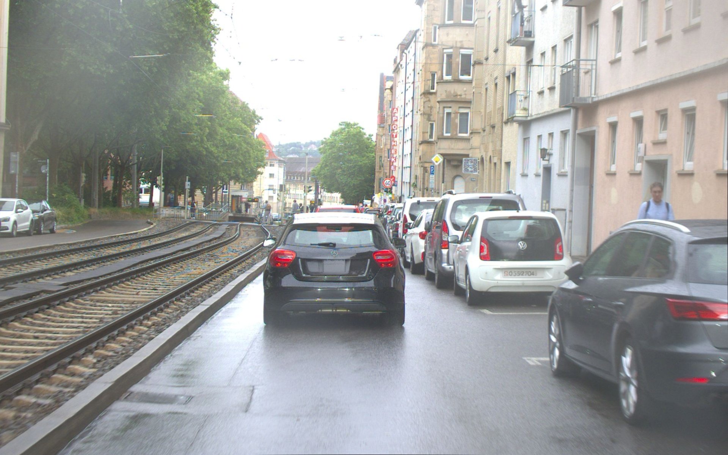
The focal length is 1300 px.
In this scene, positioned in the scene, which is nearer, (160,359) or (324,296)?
(160,359)

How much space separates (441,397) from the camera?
1037 centimetres

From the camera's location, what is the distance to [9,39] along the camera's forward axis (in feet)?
203

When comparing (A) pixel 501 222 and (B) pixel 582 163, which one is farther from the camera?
(B) pixel 582 163

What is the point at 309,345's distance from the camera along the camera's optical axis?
13928 mm

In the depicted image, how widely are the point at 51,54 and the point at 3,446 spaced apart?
213ft

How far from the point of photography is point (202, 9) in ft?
230

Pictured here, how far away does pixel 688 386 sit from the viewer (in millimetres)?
8319

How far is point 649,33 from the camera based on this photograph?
1156 inches

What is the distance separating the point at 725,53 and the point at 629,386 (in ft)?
49.6

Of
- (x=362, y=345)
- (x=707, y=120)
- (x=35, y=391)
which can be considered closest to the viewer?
(x=35, y=391)

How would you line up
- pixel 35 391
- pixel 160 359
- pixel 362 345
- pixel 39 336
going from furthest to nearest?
pixel 39 336 > pixel 362 345 > pixel 160 359 > pixel 35 391

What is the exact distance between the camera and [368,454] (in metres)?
7.92

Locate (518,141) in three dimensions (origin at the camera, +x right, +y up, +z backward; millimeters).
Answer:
(6247, 3203, -51588)

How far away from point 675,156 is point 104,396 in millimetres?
18879

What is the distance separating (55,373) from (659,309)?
5387mm

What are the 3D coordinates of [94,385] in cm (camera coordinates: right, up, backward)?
(-218, -131, -1062)

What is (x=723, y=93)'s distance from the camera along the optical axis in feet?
76.3

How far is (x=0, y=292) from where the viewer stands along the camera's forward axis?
20.6 metres

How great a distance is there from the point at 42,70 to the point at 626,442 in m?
65.4

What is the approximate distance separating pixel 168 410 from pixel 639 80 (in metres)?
22.4

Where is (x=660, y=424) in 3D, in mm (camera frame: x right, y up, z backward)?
(1989, -1331, -8655)

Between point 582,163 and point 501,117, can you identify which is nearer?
point 582,163
